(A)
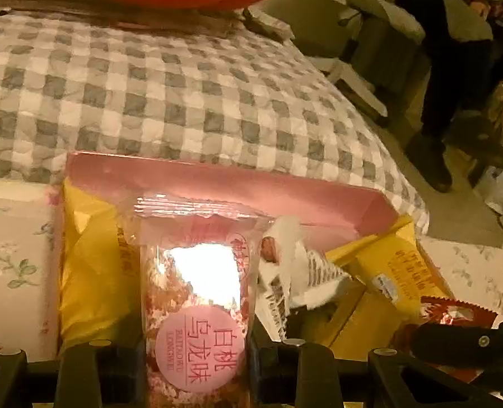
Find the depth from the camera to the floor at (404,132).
169.8 centimeters

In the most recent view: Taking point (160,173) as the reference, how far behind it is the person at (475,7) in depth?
109.8 centimeters

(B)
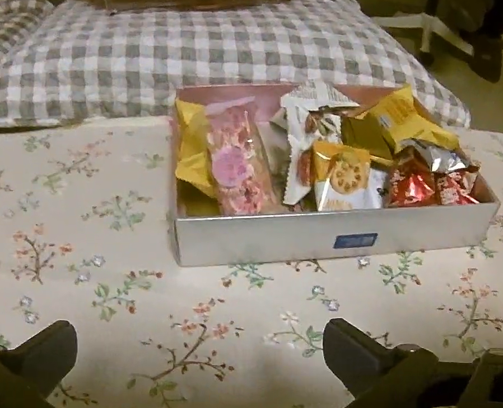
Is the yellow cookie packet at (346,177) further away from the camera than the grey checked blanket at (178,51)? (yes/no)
No

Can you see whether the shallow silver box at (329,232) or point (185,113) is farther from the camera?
Point (185,113)

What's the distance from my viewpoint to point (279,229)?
27.4 centimeters

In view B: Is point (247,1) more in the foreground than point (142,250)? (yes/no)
No

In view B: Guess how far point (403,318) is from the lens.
26.1 centimeters

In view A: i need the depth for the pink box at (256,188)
31.3 centimeters

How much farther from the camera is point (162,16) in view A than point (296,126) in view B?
8.9 centimeters

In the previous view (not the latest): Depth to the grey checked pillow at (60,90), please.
26.2 centimeters

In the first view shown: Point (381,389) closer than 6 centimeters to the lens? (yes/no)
No

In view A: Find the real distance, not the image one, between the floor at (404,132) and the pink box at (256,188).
156.2 centimeters

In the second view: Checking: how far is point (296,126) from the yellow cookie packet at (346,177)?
5.2 centimeters

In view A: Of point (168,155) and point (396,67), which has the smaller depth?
Point (168,155)

